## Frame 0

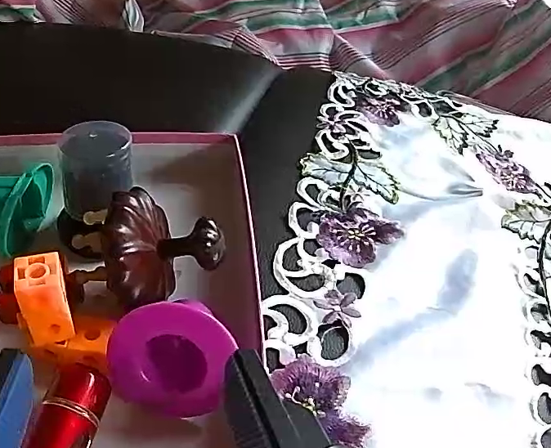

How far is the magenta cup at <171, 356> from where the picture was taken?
20.6 cm
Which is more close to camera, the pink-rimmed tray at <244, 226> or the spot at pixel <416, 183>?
the pink-rimmed tray at <244, 226>
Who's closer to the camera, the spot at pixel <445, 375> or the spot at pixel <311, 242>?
the spot at pixel <445, 375>
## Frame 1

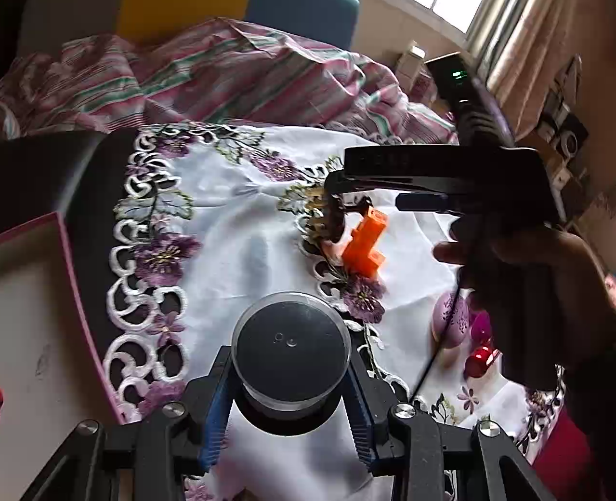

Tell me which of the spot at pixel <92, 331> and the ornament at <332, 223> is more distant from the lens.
the ornament at <332, 223>
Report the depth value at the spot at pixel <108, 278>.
19.0 cm
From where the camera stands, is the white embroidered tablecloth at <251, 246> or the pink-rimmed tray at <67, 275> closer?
the pink-rimmed tray
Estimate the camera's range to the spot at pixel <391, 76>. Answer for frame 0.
69.1 cm
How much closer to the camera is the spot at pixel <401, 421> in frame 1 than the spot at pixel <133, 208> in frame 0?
16.3 cm
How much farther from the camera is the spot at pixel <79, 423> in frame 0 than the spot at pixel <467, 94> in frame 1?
3.5 cm
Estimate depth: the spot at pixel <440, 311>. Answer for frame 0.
29.4 cm
